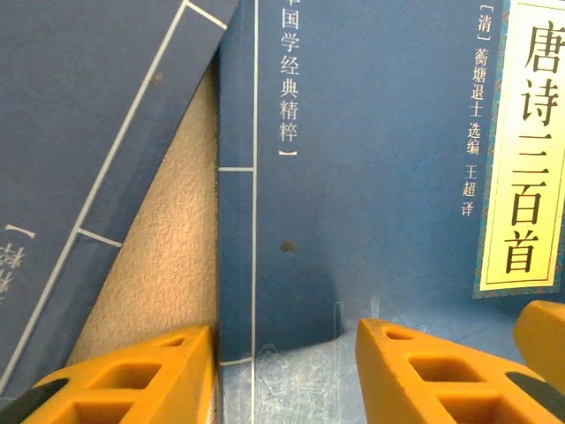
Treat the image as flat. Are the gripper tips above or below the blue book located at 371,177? Below
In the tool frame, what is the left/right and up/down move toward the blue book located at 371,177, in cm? 2.4 right / 3.9 up
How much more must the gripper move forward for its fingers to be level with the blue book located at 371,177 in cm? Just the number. 1.8
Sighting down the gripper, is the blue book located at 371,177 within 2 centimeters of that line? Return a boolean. False
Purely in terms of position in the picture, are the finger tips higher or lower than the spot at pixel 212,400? Higher
